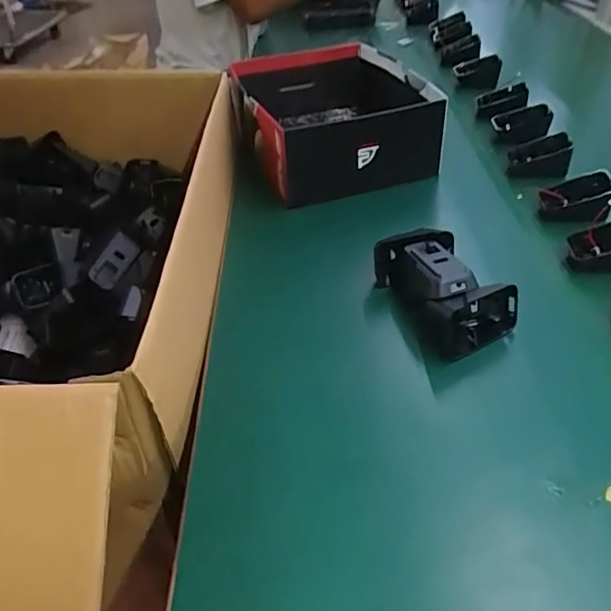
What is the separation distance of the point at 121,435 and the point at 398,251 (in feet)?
0.922

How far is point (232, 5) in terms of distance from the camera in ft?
3.321

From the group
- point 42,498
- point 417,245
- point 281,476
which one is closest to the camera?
point 42,498

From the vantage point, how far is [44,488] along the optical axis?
0.987 ft

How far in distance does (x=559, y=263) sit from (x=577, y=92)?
1.042 m

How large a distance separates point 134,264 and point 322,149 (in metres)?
0.239

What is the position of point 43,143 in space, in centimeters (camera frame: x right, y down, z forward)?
(-33.8, -20.9, 70.9)

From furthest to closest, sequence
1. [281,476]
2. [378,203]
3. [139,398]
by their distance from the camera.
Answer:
[378,203], [281,476], [139,398]

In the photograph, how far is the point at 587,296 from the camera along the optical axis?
1.650 ft

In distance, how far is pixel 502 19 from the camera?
5.885ft

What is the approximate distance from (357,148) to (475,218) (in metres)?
0.152

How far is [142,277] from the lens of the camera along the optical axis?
1.966ft

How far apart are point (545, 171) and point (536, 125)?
0.319 ft

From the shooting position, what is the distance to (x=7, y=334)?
2.205ft

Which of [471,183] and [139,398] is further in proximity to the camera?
[471,183]

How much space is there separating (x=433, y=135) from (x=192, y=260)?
0.310 meters

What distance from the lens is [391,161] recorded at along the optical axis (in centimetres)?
61.0

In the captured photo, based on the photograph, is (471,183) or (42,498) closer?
(42,498)

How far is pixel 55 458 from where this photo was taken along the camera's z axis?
11.81 inches

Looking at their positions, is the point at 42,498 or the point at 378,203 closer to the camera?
the point at 42,498

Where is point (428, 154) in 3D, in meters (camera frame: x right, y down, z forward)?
(0.138, -0.170, 0.620)

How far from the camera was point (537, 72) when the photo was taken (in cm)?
149.6

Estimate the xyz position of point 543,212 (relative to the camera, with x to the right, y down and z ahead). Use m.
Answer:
(0.251, -0.098, 0.582)
